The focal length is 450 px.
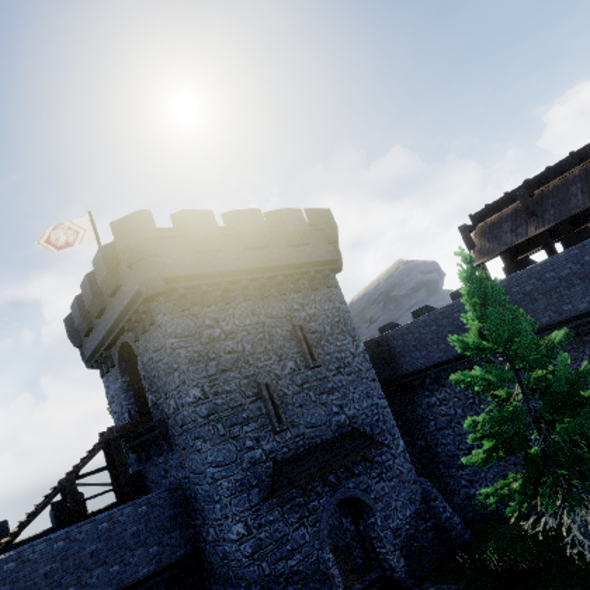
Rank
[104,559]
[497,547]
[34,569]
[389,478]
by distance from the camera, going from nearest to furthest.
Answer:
[34,569]
[104,559]
[497,547]
[389,478]

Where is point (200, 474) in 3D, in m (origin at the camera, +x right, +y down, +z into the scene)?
(-3.55, 6.67, 16.02)

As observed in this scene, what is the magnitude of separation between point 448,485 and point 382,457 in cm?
717

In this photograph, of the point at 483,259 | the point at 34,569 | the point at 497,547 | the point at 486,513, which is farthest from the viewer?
the point at 486,513

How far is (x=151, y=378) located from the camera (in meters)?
18.4

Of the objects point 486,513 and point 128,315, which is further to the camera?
point 486,513

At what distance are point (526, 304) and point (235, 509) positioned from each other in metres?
14.9

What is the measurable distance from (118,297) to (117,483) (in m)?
7.94

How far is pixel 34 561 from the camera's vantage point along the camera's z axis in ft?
44.7

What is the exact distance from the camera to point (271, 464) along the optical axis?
16.7 metres

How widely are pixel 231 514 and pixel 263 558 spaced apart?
1876 millimetres

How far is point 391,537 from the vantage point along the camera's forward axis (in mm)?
18347

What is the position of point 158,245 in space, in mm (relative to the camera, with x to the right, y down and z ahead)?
(-5343, -1866, 17111)

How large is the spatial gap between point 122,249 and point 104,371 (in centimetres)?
884

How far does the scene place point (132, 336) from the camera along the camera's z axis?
19.3 metres

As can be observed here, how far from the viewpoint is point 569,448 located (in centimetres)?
1309

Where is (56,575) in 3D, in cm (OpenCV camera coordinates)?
(-795, 936, 1383)

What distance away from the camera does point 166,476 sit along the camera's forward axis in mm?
18473

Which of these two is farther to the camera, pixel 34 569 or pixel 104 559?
pixel 104 559

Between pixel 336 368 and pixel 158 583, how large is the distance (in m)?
11.2

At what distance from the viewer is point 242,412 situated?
1692 centimetres

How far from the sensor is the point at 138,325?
18.6 m

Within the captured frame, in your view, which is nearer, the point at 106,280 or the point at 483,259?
the point at 106,280
